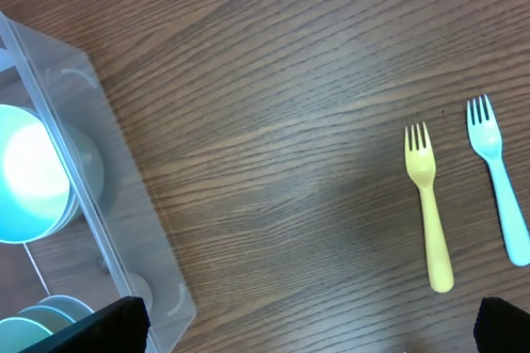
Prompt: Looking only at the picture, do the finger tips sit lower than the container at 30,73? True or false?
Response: true

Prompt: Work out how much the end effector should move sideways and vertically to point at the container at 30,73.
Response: 7.8 inches to the left, 1.8 inches up

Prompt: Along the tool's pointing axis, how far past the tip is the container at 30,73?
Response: 7.2 inches

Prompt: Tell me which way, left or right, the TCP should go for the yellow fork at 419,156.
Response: right

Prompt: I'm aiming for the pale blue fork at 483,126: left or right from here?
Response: right

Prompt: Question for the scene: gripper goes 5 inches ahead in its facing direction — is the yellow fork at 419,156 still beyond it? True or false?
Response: true

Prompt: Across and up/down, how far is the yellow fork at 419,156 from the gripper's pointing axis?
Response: 3.9 inches to the right, 1.1 inches down

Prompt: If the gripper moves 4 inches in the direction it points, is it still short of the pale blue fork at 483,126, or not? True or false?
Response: true

